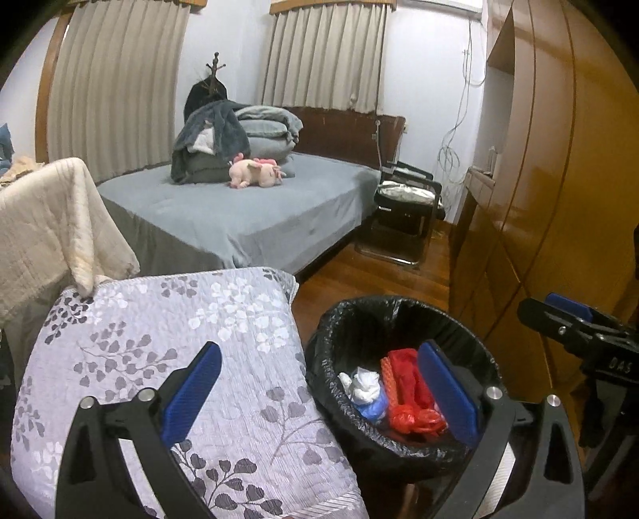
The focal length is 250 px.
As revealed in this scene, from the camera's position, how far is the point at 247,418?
0.853 feet

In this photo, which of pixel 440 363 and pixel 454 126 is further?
pixel 454 126

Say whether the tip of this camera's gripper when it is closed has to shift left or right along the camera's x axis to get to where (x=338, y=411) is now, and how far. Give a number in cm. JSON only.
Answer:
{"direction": "right", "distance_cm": 2.3}

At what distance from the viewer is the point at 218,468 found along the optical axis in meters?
0.195

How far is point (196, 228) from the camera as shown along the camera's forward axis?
30.07 inches

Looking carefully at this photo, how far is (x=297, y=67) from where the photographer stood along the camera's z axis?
2.002 m

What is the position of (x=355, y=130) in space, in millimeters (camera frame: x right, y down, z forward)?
(359, -1409, 2131)

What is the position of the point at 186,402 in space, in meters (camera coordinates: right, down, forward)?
(-0.052, 0.051, 0.075)

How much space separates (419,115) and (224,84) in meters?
2.304

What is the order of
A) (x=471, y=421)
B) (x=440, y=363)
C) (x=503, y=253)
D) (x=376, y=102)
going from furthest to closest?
(x=376, y=102)
(x=503, y=253)
(x=440, y=363)
(x=471, y=421)

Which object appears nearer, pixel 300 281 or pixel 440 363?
pixel 440 363

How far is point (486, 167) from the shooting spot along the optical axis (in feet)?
5.348

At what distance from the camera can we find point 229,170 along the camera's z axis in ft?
3.904

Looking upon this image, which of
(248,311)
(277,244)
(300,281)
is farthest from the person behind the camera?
(300,281)

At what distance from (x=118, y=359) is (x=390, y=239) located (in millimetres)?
1911

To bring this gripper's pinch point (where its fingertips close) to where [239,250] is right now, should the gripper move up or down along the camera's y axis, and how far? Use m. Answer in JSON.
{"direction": "up", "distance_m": 0.105}

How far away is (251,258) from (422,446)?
2.463 feet

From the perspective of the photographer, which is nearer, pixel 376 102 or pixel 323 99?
pixel 376 102

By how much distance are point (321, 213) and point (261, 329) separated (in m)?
0.931

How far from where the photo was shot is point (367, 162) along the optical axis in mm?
2219

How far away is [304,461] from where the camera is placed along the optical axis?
221mm

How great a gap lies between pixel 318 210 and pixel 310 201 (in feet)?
0.210

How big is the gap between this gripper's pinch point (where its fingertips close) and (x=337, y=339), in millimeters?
259

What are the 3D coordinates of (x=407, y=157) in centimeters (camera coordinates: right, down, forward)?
(86.3, -112.5, 210.5)

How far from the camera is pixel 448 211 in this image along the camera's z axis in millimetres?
2138

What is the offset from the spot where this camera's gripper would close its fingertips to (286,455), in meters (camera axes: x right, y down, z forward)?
(-0.037, 0.179, 0.094)

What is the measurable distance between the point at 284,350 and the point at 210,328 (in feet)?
0.440
